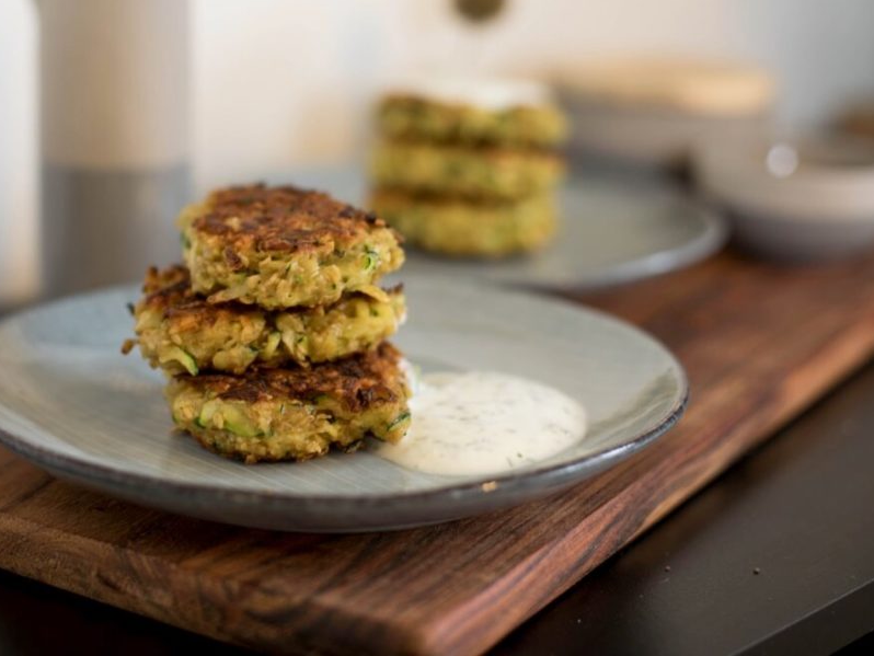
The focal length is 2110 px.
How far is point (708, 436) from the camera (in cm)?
72.0
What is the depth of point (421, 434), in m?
0.67
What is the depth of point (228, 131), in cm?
96.1
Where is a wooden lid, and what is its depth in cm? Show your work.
Location: (668, 84)
Edges: (550, 76), (773, 91)
Span in the image = √((773 - 550)² + (91 - 76)²) = 224 px
True span ≈ 11.4 cm
Depth = focal length · true span / span in the image = 2110 · 11.4 / 224 = 107.4 cm
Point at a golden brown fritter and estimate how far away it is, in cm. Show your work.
Location: (251, 329)
Edges: (135, 326), (397, 326)
Span in the image = 397 - 135 = 262 px
True span ≈ 8.2 cm
Depth = focal length · true span / span in the image = 2110 · 8.2 / 262 = 66.0 cm
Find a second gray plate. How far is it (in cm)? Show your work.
Location: (586, 237)
Edges: (271, 180), (724, 237)
Span in the image = √((724 - 271)² + (237 - 180)²) = 457 px
True span ≈ 19.9 cm
Depth = focal length · true span / span in the image = 2110 · 19.9 / 457 = 91.9 cm
